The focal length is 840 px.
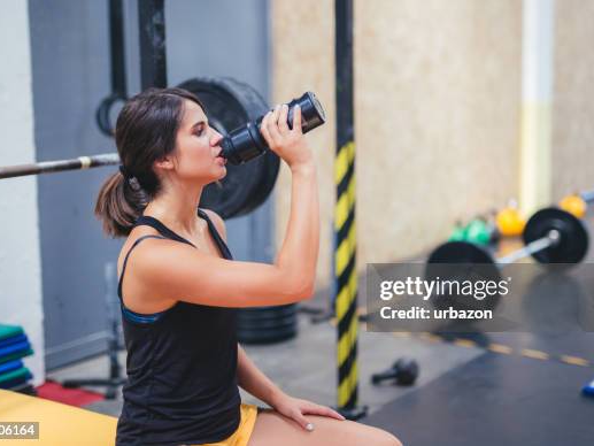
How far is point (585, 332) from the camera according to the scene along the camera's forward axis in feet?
11.8

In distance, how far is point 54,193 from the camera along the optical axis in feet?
10.4

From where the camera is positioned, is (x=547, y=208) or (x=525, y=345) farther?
(x=547, y=208)

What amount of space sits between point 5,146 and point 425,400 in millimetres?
1568

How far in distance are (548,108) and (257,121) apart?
579cm

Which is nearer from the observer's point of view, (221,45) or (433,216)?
(221,45)

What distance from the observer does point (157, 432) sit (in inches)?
54.4

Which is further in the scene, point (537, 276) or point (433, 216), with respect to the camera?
point (433, 216)

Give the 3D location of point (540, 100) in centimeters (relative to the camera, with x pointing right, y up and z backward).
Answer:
(193, 97, -667)

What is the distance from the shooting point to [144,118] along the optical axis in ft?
4.58

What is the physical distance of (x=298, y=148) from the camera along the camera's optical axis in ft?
4.49

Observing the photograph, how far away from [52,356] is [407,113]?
280cm

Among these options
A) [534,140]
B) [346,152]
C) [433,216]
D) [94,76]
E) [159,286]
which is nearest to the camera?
[159,286]

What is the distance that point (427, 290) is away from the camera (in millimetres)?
3999

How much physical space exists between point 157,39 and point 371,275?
300 centimetres

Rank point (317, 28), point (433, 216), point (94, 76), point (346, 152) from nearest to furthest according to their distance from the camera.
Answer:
point (346, 152)
point (94, 76)
point (317, 28)
point (433, 216)

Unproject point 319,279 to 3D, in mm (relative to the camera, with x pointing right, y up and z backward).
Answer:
(125, -310, -4609)

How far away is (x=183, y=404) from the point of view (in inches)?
54.7

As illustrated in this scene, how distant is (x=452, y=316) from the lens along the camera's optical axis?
3.81m

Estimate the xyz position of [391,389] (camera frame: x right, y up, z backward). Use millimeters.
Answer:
(338, -596, -3031)

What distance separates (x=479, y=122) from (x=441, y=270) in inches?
100

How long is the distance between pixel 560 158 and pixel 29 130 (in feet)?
17.7

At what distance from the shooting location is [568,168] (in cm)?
741
